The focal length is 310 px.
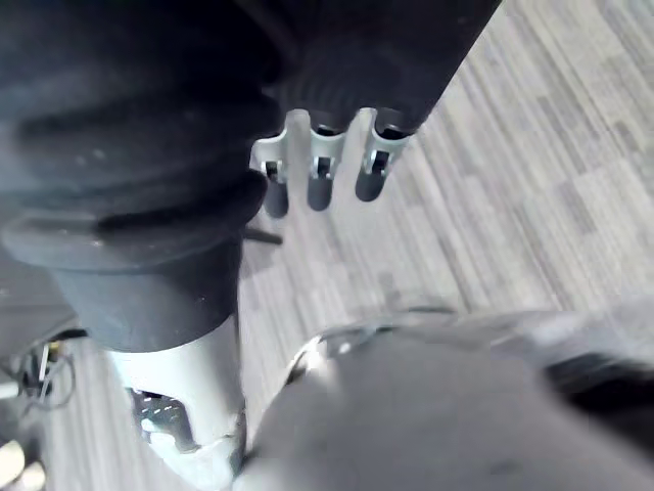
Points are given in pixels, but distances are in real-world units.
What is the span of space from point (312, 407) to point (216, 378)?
0.073m

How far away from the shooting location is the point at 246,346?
0.834 metres

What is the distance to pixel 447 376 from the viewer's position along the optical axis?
6.28 inches

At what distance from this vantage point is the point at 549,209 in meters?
0.559

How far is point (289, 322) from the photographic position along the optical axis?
778 millimetres

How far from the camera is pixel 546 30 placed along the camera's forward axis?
60.2cm

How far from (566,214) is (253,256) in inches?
27.63

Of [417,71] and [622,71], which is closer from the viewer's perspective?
[417,71]

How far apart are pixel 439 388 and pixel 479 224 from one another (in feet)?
1.778

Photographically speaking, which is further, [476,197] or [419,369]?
[476,197]

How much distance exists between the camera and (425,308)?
2.077 feet

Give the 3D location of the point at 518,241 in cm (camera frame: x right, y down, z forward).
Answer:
(37.1, -2.9, 57.5)

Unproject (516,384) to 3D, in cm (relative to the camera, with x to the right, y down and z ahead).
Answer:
(9.8, 6.3, 15.4)

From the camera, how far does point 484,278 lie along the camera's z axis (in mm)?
591

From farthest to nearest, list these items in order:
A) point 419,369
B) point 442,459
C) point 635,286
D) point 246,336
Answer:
point 246,336 → point 635,286 → point 419,369 → point 442,459

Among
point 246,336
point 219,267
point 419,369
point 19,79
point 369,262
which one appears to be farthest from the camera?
point 246,336

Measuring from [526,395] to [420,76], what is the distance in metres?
0.150

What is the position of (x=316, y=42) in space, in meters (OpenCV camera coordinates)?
(-0.001, -0.044, 0.062)

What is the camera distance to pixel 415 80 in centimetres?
8.0

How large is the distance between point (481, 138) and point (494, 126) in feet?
0.104

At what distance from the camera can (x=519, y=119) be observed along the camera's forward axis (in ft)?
1.974

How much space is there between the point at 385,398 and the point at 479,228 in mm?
559

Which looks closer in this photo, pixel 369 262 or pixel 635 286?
pixel 635 286
